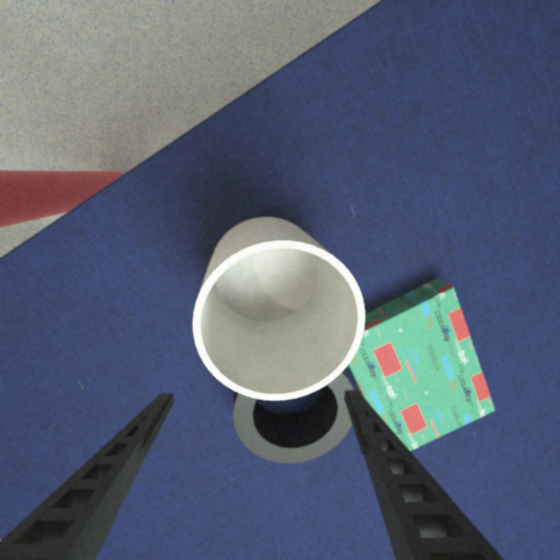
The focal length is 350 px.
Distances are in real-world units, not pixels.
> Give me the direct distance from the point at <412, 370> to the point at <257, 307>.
15.8 cm
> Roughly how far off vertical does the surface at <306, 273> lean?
90 degrees
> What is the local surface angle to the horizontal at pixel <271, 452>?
0 degrees
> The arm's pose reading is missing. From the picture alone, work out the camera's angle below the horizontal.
72 degrees
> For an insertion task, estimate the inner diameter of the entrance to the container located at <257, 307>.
9.4 cm
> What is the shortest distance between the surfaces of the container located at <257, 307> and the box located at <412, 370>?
3.6 cm
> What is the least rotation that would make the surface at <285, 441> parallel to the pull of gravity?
0 degrees
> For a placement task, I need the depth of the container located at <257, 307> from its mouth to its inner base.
11.4 cm
